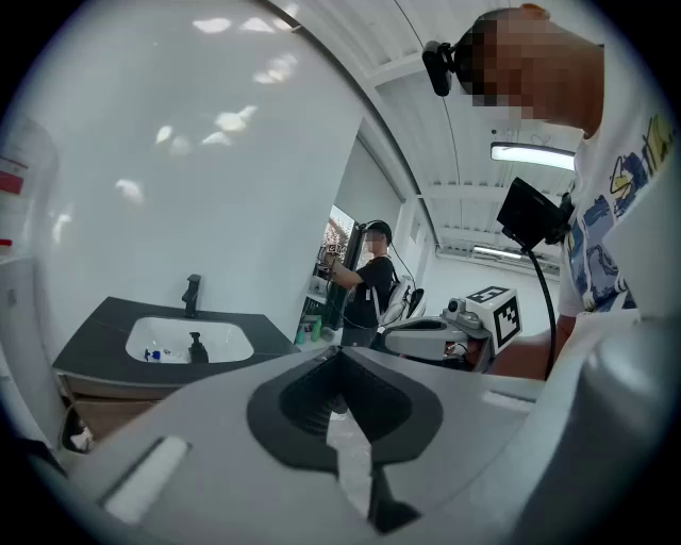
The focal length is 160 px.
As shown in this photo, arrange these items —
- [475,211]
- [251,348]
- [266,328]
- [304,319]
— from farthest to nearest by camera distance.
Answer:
[475,211] → [304,319] → [266,328] → [251,348]

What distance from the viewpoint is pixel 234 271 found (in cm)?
72.4

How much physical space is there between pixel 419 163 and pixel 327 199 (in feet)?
6.312

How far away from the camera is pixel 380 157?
178.2 cm

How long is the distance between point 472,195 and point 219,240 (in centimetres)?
327.1

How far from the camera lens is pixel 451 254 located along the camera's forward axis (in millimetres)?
3989

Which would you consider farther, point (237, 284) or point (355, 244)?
point (355, 244)

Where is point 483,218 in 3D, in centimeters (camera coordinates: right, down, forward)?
(314.1, -111.8, 275.7)

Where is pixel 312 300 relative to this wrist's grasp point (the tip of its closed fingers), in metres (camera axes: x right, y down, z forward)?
(-0.323, 0.293, 1.623)

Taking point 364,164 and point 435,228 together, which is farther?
point 435,228

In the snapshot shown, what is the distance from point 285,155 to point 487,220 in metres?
4.115

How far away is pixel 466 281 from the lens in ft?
11.757

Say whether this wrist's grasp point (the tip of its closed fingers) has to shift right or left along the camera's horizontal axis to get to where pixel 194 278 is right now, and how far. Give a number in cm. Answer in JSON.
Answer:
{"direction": "left", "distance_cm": 60.2}

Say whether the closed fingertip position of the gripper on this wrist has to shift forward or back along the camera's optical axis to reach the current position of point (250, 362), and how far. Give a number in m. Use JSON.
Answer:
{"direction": "forward", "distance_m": 0.361}

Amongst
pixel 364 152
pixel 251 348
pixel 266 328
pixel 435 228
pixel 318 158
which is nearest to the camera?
pixel 251 348

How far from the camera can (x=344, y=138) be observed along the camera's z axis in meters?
1.077

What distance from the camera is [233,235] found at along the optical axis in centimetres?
68.8

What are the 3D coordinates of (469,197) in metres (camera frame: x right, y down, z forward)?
(2.147, -1.202, 2.118)

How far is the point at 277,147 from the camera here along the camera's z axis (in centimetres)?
73.4

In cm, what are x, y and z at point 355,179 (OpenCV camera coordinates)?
(16.6, -99.7, 163.3)

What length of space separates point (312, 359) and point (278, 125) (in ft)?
3.668

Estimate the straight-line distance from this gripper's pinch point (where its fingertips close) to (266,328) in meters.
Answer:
0.772

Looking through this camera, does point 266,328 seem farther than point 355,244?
No

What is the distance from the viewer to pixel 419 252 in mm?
3571

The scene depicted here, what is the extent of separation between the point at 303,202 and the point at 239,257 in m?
0.503

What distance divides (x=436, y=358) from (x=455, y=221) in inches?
173.73

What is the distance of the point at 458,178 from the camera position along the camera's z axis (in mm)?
2016
